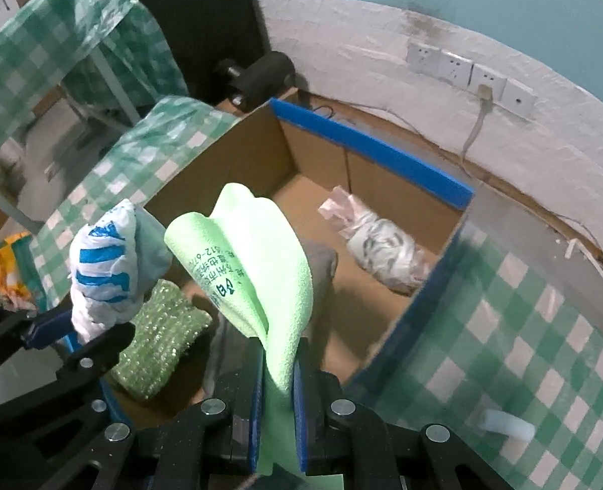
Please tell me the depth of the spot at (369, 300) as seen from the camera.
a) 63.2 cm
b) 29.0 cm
b)
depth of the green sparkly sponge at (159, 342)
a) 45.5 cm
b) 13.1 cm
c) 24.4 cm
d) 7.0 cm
c)
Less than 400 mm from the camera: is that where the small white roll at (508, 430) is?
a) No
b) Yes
b)
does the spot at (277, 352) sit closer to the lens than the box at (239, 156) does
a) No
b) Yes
b)
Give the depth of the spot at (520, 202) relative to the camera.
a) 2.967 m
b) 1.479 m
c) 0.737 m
c)
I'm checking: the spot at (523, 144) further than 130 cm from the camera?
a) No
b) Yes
a)
